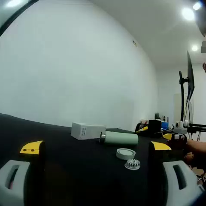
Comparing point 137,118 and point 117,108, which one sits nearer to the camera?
point 117,108

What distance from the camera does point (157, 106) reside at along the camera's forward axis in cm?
211.9

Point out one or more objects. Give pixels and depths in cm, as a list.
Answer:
- white rectangular cardboard box [87,131]: 39.3 cm
- black tabletop [76,171]: 13.7 cm
- round flat pale green lid [126,152]: 25.2 cm

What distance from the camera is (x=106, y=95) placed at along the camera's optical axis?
0.866 metres

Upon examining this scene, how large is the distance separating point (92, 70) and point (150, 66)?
1725mm

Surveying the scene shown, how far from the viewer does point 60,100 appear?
582 millimetres

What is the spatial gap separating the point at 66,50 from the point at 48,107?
463mm

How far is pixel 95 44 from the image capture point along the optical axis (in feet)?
2.570

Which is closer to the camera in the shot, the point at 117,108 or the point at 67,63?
the point at 67,63

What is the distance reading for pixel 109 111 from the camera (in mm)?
897

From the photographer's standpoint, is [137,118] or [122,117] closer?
[122,117]

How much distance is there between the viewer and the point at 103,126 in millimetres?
485

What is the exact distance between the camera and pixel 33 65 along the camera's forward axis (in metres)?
0.432

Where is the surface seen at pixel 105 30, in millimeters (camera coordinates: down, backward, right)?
(-920, -897, 59)

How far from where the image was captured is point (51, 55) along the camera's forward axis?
0.513 meters

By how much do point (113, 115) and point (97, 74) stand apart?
1.453ft

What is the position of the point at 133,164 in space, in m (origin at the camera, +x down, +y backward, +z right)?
(0.150, -0.179, 0.078)

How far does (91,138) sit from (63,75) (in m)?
0.467
